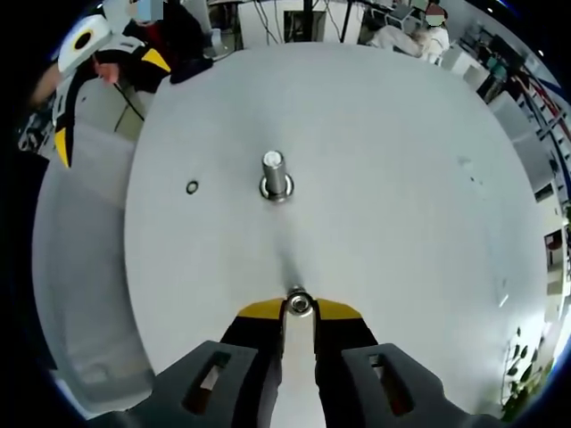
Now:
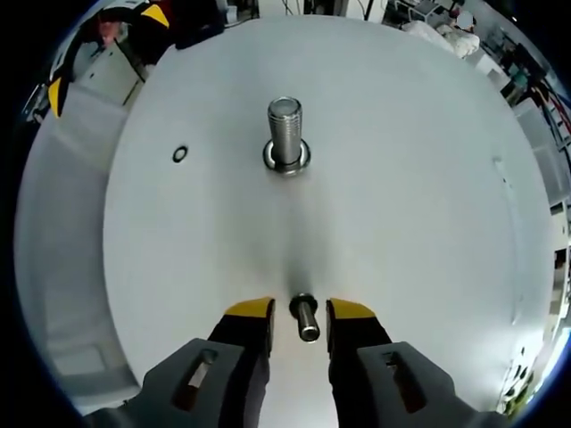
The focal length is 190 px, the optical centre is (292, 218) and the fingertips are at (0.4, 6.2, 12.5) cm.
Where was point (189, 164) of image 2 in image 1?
[199, 196]
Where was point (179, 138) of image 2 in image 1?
[188, 173]
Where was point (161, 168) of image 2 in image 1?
[175, 201]
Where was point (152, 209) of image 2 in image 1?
[171, 234]
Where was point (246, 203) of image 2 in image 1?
[248, 225]
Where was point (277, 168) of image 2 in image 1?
[270, 198]
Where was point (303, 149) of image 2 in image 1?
[288, 181]
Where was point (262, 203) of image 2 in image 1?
[261, 224]
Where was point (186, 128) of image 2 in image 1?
[193, 165]
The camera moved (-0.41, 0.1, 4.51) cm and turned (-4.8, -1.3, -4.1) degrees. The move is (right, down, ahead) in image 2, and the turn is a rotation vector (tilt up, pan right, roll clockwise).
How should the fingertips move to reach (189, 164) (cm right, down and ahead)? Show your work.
Match in image 1: (199, 196)
Lens distortion: too large to triangulate
Depth by eye ≈ 15.4 cm
Right of the camera ≈ -9.6 cm
Down from the camera ≈ -5.0 cm
Offset = (right, down, depth) − fingertips = (-9.6, -5.0, 15.4) − (0.4, 6.2, 12.5) = (-10.0, -11.2, 2.9) cm
Between the fingers? no
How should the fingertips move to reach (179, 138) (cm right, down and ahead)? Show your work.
Match in image 1: (188, 173)
Lens distortion: too large to triangulate
Depth by eye ≈ 16.1 cm
Right of the camera ≈ -11.7 cm
Down from the camera ≈ -8.3 cm
Offset = (right, down, depth) − fingertips = (-11.7, -8.3, 16.1) − (0.4, 6.2, 12.5) = (-12.1, -14.5, 3.6) cm
Between the fingers? no
